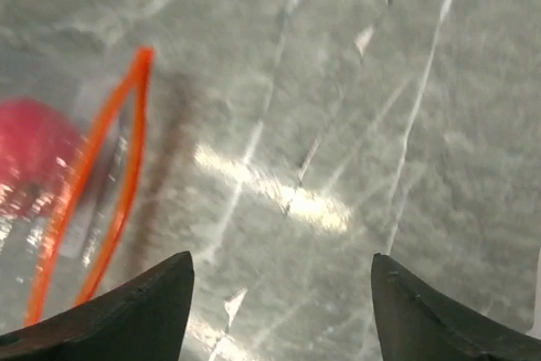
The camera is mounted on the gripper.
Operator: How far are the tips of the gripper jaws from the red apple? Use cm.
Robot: 20.5 cm.
